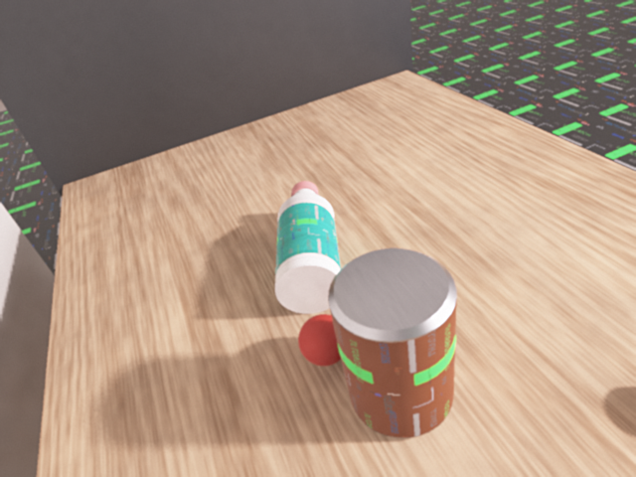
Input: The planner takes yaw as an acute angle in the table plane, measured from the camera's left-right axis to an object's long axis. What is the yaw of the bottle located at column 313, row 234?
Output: 87 deg.
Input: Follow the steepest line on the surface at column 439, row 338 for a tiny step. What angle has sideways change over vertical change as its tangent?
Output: 0 deg.
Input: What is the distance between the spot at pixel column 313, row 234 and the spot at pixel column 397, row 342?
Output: 18.0 cm.
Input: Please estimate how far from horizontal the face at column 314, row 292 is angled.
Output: 90 deg.
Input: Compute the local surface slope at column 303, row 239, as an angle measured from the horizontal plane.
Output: 3 deg.
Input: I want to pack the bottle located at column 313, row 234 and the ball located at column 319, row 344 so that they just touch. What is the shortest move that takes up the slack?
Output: 2.7 cm.
